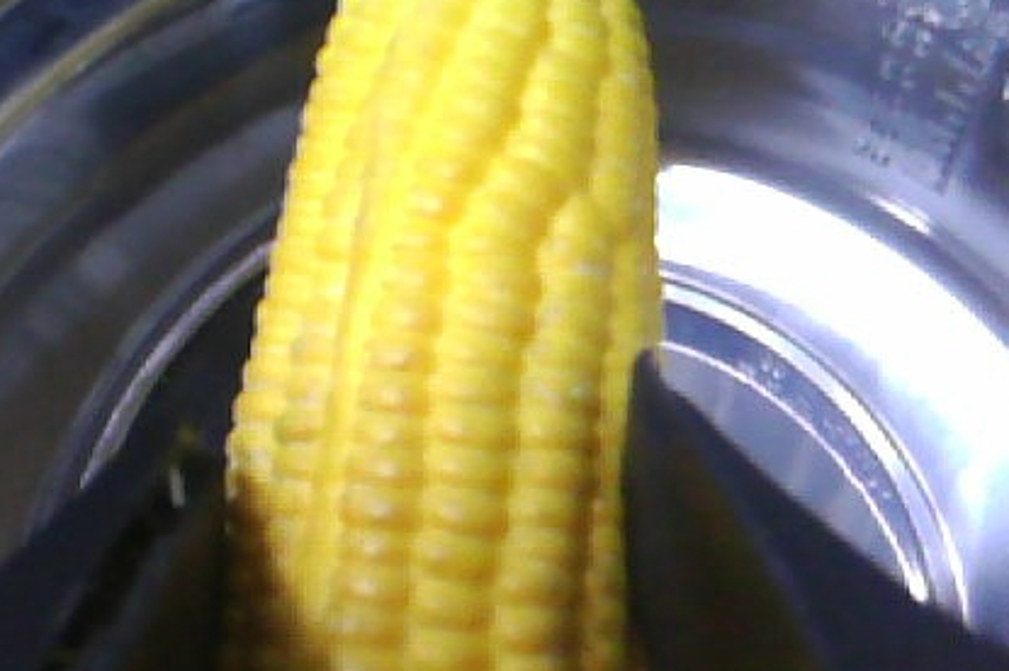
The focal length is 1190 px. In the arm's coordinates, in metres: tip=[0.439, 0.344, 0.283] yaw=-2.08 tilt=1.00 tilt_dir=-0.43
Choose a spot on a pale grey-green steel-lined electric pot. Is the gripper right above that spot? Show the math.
Pale grey-green steel-lined electric pot: pixel (915, 1)
Going straight down, the gripper lands at: (426, 497)
Error right in the picture ≈ 0.074 m
Error up in the picture ≈ 0.088 m
Picture right, in the arm's axes = (cos(yaw), sin(yaw)) = (cos(-2.08), sin(-2.08)) = (-0.487, -0.873)
Picture up, in the arm's axes = (-sin(yaw), cos(yaw)) = (0.873, -0.487)
Move = error right × picture right + error up × picture up = 0.074 × (-0.487, -0.873) + 0.088 × (0.873, -0.487) = (0.041, -0.107) m
Goal = tip + move = (0.439, 0.344) + (0.041, -0.107) = (0.480, 0.237) m
Length of the move = √(0.041² + (-0.107)²) = 0.115 m
Lined up (within 0.02 m)? 0.115 ≥ 0.02, so no
